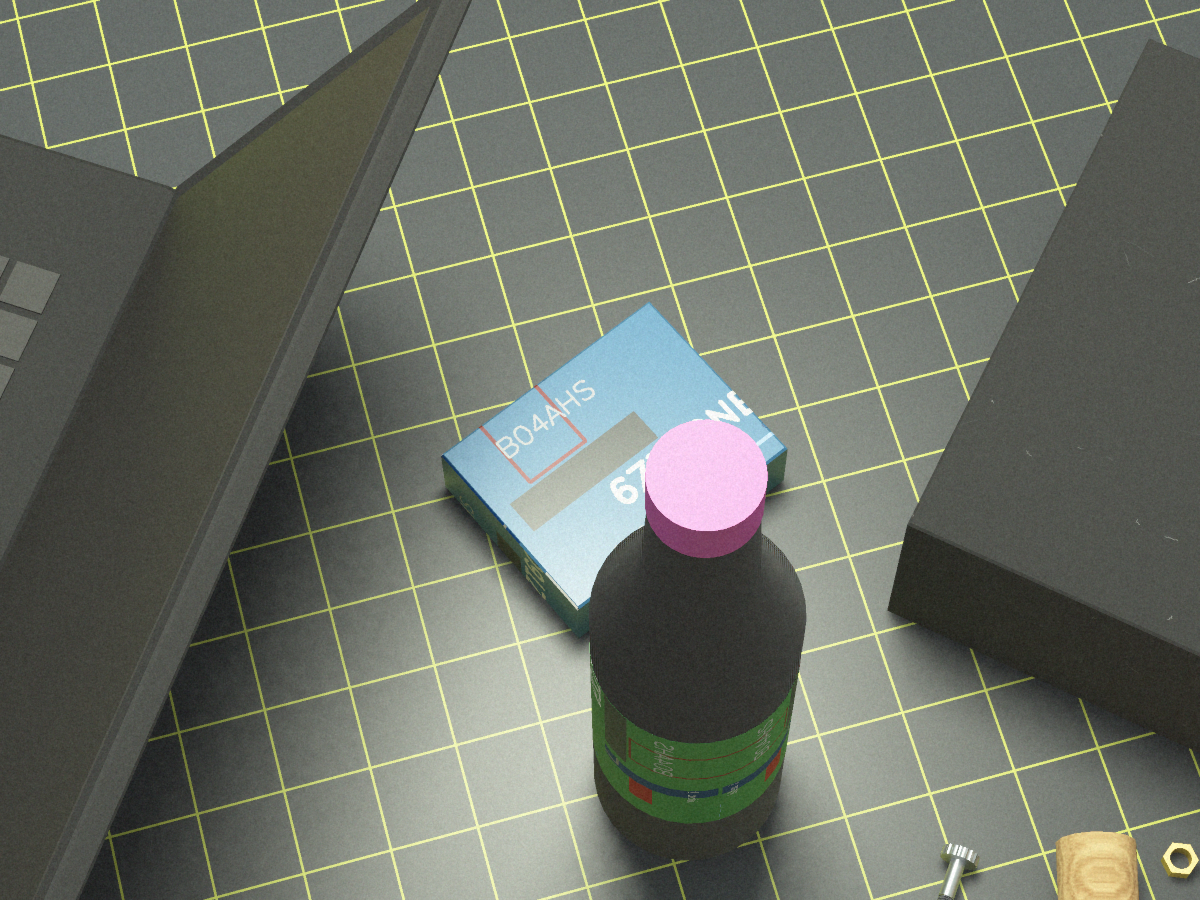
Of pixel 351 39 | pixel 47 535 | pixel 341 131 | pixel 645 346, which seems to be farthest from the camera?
pixel 351 39

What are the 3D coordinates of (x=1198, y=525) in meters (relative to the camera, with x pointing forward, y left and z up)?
(0.851, -0.182, -0.023)

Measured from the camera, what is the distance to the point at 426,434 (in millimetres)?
946

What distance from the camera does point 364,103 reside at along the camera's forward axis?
801 mm

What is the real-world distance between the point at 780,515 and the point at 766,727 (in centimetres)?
15.4

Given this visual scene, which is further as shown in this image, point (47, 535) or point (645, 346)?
point (645, 346)

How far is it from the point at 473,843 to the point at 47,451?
0.640 feet

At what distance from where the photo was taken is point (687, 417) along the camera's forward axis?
3.013ft

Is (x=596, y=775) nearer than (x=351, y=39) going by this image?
Yes

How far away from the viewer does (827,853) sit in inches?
34.81

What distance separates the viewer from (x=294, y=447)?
944 millimetres

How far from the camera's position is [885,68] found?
1.005m

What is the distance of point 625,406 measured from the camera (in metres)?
0.920

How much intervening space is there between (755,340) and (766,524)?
0.225ft

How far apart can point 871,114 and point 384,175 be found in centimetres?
28.4

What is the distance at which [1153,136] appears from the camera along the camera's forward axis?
908mm

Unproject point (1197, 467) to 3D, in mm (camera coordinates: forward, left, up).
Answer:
(859, -183, -5)
